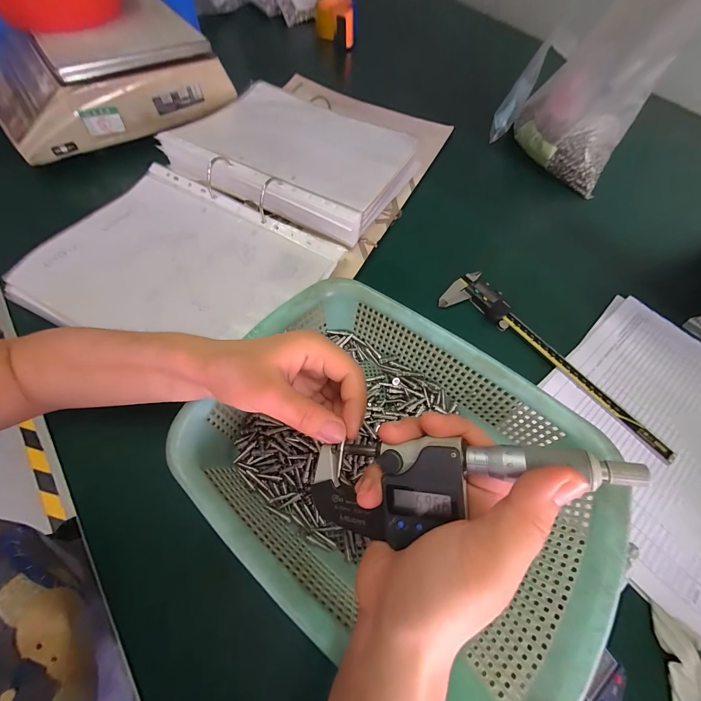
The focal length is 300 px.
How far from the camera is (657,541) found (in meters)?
0.266

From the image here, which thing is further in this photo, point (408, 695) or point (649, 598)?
point (649, 598)

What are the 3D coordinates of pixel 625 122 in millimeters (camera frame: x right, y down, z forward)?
(410, -340, 447)

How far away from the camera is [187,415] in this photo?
0.737 feet

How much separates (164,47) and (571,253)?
74.3 cm

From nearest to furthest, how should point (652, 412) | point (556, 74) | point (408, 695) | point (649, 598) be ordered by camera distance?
point (408, 695), point (649, 598), point (652, 412), point (556, 74)

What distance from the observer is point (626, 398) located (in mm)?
328

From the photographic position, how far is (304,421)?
0.582 ft

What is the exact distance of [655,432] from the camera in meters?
0.310

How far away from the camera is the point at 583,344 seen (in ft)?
1.166

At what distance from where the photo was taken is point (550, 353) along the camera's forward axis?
348 mm

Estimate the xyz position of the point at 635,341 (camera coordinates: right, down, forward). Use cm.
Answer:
(34.4, -1.1, 36.2)

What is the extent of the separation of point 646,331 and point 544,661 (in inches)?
14.78

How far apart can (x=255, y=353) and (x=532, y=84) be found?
649 millimetres

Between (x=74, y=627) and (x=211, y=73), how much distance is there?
63.8 cm

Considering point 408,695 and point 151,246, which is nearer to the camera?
point 408,695

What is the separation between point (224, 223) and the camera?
1.274 feet

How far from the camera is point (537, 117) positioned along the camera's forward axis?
19.79 inches

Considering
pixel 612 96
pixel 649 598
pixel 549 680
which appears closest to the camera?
pixel 549 680

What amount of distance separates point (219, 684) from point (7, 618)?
0.172 m

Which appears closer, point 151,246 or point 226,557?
point 226,557

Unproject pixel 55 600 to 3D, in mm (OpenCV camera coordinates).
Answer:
(-185, 157, 189)

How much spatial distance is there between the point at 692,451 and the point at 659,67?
49.9 cm
